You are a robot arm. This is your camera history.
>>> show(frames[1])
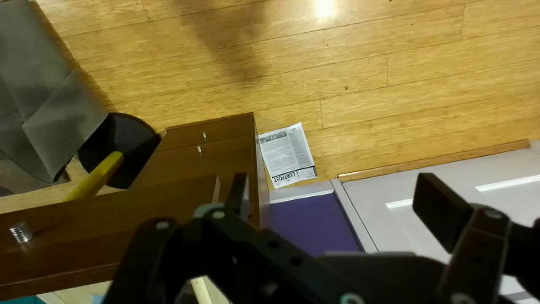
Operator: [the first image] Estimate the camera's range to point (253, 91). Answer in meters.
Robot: Estimated at 1.28 metres.
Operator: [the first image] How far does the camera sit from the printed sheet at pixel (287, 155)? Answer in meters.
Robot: 1.42 metres or so.
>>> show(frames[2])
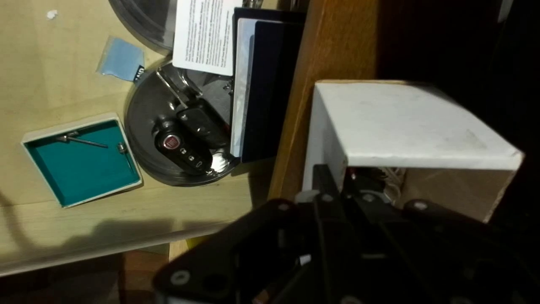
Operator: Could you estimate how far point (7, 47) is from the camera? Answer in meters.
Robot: Approximately 0.22 metres.
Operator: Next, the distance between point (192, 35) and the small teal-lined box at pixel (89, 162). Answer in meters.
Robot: My estimate is 0.15 metres.
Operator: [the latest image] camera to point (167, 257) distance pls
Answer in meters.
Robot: Maybe 1.71 metres.
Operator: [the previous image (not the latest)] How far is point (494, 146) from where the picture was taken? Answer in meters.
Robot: I'd say 1.49 metres.
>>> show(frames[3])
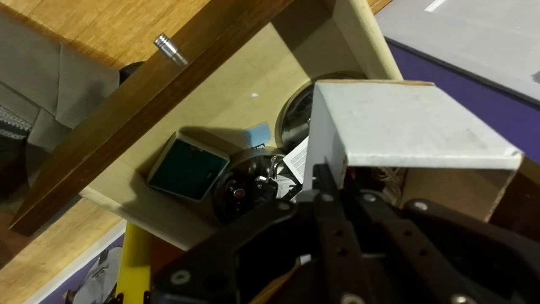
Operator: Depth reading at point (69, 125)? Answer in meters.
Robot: Estimated at 1.08 metres.
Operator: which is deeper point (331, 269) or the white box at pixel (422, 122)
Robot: The white box at pixel (422, 122) is further.
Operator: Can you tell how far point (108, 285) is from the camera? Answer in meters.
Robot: Close to 1.11 metres.
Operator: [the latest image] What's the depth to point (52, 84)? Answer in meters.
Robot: It's 1.06 metres away.
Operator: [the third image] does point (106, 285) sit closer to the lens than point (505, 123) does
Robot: No.
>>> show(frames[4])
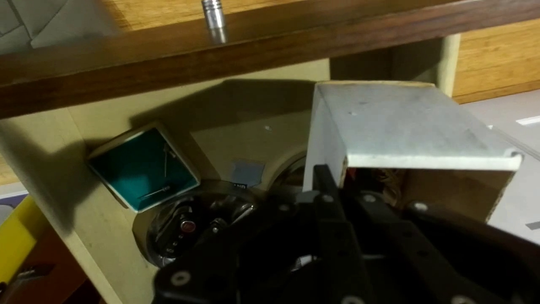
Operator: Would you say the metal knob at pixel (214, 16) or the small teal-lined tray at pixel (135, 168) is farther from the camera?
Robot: That would be the small teal-lined tray.
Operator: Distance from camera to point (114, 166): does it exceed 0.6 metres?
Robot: No.
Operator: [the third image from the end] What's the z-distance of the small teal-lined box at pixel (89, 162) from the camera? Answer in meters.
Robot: Around 0.28 metres.
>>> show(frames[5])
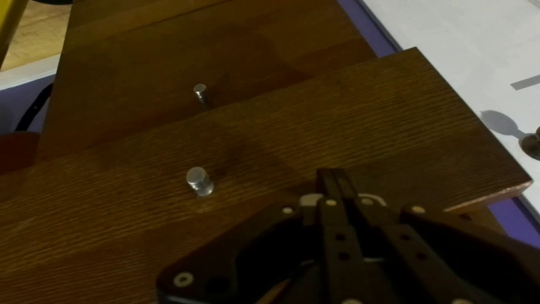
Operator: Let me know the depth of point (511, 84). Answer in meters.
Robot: Somewhere near 0.74 metres.
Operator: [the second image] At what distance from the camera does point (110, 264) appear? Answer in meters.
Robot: It's about 1.57 metres away.
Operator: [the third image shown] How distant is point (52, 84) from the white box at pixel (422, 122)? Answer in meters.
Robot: Close to 1.25 metres.
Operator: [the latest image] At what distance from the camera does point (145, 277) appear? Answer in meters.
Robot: I'd estimate 0.18 metres.
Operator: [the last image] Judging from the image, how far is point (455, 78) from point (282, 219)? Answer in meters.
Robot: Best guess: 0.83 metres.
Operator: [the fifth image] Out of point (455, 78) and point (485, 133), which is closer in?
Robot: Point (485, 133) is in front.
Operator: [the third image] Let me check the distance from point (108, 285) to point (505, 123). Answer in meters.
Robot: Around 1.31 metres.
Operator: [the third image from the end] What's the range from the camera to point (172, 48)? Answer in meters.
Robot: I'd say 0.25 metres.
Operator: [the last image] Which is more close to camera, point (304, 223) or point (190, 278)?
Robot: I'd say point (190, 278).
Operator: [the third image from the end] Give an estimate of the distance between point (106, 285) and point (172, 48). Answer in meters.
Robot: Around 1.15 metres, point to point.
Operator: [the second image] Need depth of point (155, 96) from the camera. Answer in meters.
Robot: The depth is 0.26 metres.
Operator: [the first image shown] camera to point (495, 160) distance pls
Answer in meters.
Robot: About 1.47 metres from the camera.
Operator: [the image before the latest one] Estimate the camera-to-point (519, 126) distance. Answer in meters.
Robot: Estimated at 1.23 metres.
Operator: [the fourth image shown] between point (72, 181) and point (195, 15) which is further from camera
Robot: Farther: point (195, 15)
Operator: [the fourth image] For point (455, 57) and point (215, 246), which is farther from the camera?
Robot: Point (455, 57), I'd say.
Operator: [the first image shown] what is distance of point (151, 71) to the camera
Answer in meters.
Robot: It's 1.22 metres away.
